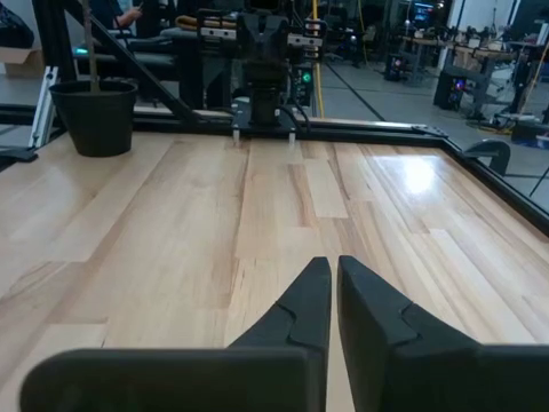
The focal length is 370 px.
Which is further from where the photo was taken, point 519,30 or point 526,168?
point 519,30

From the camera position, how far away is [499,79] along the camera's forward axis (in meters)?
4.741

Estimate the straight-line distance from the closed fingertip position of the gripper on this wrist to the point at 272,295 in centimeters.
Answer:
23.2

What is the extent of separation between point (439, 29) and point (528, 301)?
5.723 meters

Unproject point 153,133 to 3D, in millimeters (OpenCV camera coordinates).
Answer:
(-229, -139, 723)

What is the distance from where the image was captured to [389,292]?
0.256ft

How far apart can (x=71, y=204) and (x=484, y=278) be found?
1.565 ft

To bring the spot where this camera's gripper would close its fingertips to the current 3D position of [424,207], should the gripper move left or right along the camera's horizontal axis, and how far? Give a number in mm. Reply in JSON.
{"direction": "right", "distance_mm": 191}

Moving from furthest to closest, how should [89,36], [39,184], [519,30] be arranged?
[519,30]
[89,36]
[39,184]

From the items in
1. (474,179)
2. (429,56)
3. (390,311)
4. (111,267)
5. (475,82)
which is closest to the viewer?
(390,311)

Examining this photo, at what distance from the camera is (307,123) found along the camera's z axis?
0.743 meters

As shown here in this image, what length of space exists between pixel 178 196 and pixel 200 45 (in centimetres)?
22.3

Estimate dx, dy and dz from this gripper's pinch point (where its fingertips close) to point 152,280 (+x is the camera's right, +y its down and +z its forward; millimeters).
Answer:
(-127, 49, 234)

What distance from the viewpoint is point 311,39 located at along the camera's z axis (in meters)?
0.531

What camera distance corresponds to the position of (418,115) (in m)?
4.759

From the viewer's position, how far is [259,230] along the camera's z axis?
428 mm

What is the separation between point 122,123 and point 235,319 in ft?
1.360

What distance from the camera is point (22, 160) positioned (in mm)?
564

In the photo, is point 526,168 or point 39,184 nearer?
point 39,184

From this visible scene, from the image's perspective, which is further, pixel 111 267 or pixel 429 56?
pixel 429 56

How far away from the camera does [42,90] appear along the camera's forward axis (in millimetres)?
651

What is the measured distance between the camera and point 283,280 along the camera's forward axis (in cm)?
35.1

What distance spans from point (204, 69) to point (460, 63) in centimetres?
507.3

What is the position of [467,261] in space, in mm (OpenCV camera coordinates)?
(211, 61, 391)

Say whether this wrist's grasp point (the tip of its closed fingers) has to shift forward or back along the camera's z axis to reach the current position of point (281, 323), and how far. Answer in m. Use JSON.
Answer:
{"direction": "back", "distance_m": 0.043}

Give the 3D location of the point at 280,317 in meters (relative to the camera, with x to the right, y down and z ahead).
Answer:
(0.001, 0.020, 0.067)

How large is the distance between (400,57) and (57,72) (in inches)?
228.12
